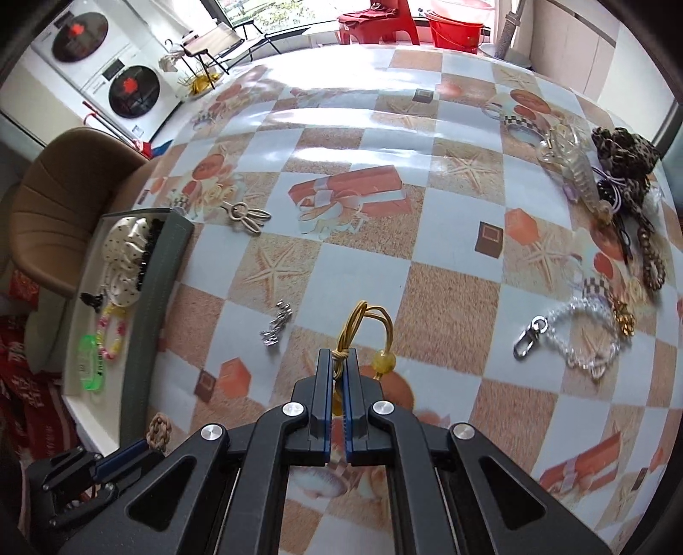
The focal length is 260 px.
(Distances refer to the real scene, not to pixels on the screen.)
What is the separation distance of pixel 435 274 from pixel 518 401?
0.344 ft

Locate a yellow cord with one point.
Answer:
(361, 325)

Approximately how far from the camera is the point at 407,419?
0.074m

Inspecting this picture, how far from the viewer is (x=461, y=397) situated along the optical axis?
0.141m

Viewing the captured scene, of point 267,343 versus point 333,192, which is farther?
point 333,192

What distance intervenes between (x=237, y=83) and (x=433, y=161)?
1.211 feet

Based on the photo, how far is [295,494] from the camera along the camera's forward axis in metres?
0.146

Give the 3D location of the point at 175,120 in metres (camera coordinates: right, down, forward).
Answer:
(-1.305, -1.401, 1.512)

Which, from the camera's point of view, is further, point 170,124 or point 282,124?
point 170,124

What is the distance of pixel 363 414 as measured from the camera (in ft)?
0.260

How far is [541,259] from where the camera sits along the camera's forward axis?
14.6cm

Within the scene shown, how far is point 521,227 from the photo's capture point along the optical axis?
6.15 inches

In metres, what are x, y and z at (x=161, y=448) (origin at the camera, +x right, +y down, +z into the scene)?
(-0.119, 0.108, 0.126)

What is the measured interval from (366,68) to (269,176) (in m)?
0.199

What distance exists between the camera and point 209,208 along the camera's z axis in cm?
23.9

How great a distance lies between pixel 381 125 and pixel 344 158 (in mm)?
55

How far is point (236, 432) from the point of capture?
0.235ft
